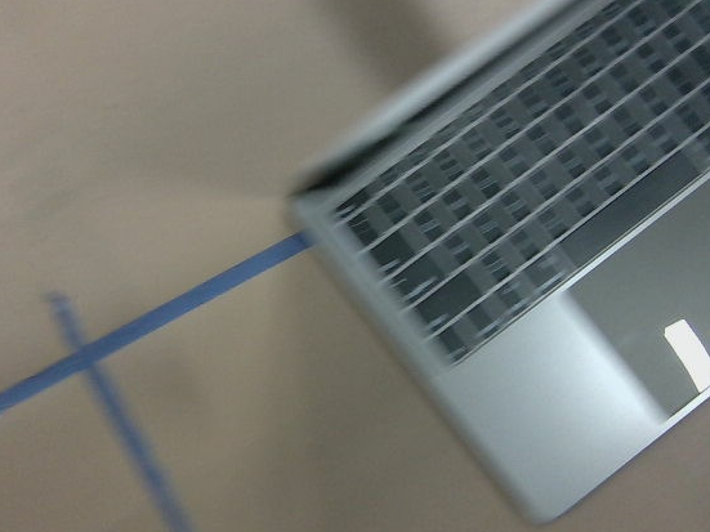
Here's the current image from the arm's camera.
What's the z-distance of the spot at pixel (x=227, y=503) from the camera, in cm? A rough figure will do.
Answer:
31 centimetres
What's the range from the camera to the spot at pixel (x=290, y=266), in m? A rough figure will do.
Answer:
0.31 metres
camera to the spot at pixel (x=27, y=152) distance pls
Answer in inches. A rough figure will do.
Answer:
12 inches
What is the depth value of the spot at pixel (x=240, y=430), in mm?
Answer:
309 millimetres
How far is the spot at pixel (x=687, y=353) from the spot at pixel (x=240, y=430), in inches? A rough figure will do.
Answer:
9 inches
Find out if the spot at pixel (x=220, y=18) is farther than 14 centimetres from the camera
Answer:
Yes
